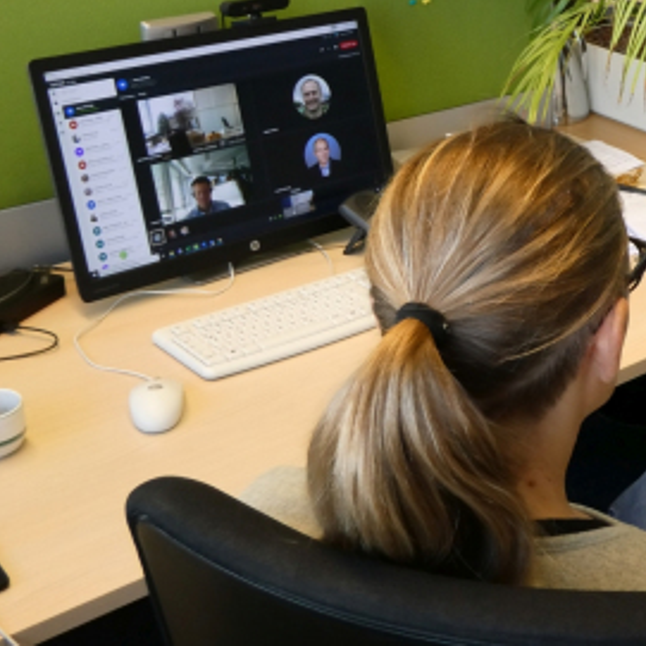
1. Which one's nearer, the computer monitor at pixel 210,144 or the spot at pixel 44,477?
the spot at pixel 44,477
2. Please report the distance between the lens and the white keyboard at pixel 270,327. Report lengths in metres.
2.64 metres
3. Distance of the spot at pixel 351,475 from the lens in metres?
1.79 metres
